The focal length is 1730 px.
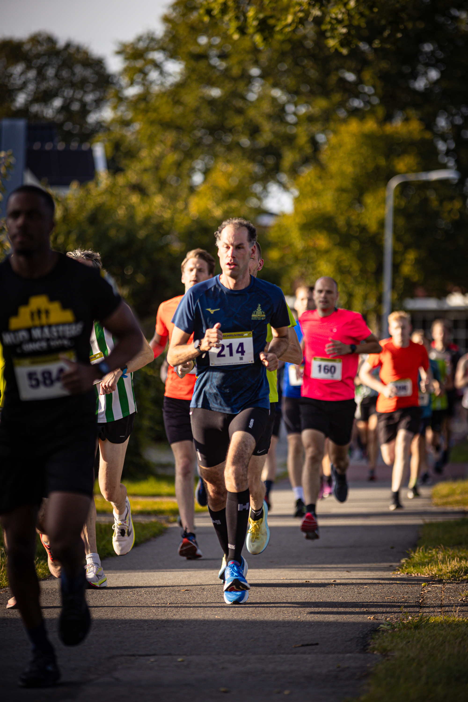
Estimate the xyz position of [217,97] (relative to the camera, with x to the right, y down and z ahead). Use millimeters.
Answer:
(-659, -9972, 68250)

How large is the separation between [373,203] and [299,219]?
2969 millimetres

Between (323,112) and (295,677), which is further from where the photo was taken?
(323,112)

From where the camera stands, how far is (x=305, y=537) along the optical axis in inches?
596

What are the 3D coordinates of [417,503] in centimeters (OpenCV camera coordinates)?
(232, 192, 2184)

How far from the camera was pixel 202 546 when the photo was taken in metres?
15.1

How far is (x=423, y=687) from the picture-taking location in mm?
7004

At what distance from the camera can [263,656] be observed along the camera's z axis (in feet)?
27.2

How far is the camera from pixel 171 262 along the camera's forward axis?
5181 cm

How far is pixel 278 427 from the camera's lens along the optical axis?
20.6 m

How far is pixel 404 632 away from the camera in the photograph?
9008 mm

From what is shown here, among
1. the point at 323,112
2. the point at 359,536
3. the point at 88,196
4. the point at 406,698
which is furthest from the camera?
the point at 323,112

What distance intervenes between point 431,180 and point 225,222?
5124 cm

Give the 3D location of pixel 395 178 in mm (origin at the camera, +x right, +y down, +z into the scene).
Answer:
(5328, -5691, 57250)

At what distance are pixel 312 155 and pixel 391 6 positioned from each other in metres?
51.8

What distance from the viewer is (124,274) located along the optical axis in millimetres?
49406

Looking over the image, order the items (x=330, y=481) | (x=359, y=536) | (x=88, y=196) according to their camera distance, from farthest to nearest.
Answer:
(x=88, y=196) → (x=330, y=481) → (x=359, y=536)

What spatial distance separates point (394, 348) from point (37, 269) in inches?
551

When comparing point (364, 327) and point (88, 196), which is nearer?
point (364, 327)

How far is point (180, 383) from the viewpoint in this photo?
14.5 m

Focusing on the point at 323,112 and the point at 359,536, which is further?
the point at 323,112

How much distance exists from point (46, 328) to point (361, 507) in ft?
45.5

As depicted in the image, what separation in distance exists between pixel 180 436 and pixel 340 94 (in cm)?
4966
